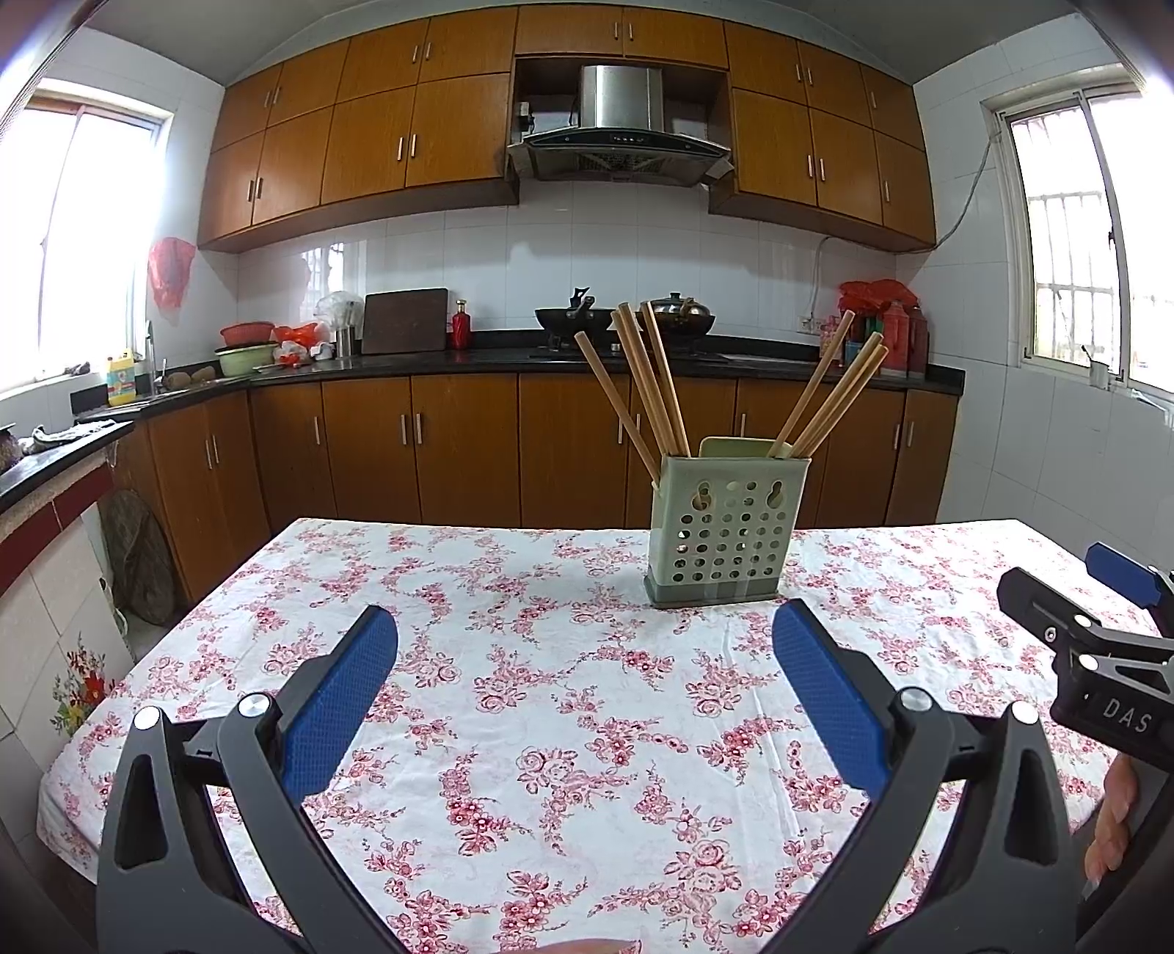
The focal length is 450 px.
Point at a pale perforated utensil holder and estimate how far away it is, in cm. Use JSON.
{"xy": [727, 505], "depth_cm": 35.5}
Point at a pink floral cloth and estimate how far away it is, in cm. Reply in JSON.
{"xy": [569, 756], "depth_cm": 22.8}
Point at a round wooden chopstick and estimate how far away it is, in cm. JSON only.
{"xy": [662, 356], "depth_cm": 30.5}
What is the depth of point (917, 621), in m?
0.333
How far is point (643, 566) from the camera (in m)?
0.452
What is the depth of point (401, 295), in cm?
179.5
